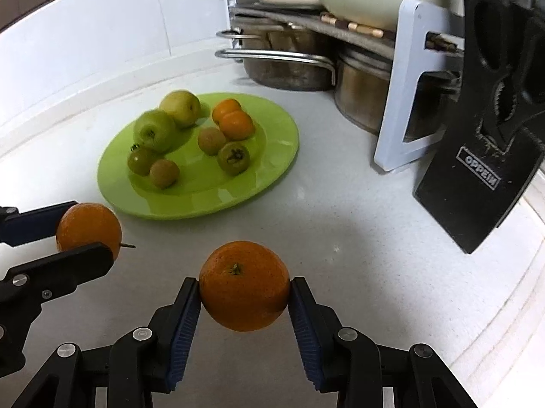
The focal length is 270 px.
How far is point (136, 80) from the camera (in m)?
0.439
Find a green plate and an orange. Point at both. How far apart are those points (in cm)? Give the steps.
Green plate: at (203, 189), depth: about 23.7 cm
Orange: at (243, 278), depth: about 10.4 cm
Gap in the image plane: about 6.0 cm
Depth gap = 23.7 - 10.4 = 13.3 cm
Straight-line distance = sqrt(gap in the image plane^2 + depth gap^2) = sqrt(6.0^2 + 13.3^2) = 14.6 cm
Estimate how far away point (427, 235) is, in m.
0.187
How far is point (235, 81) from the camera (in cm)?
41.4
